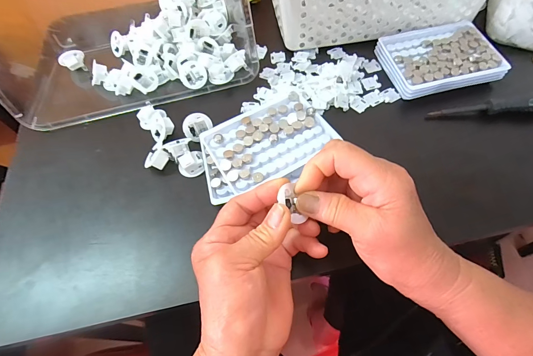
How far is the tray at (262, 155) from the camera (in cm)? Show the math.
Opposite edges: (209, 198), (342, 137)
Real size ≈ 16.2 cm
Apparent size = √((342 − 209)² + (198 − 137)²) = 146 px
Focal length ≈ 300 px
Distance = focal length × real size / apparent size = 300 × 16.2 / 146 = 33.3 cm
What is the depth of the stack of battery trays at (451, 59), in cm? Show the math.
Opposite edges: (384, 72), (495, 47)
Real size ≈ 14.6 cm
Apparent size = √((495 − 384)² + (72 − 47)²) = 114 px
Distance = focal length × real size / apparent size = 300 × 14.6 / 114 = 38.4 cm
